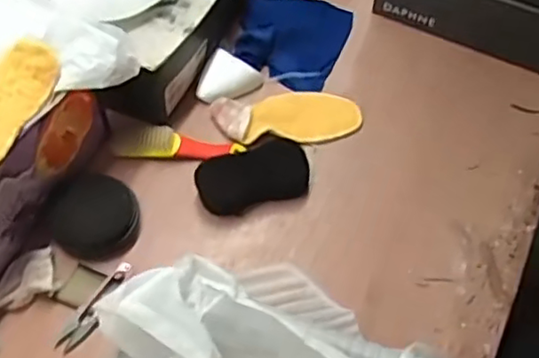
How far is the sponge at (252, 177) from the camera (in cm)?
74.2
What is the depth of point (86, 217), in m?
0.679
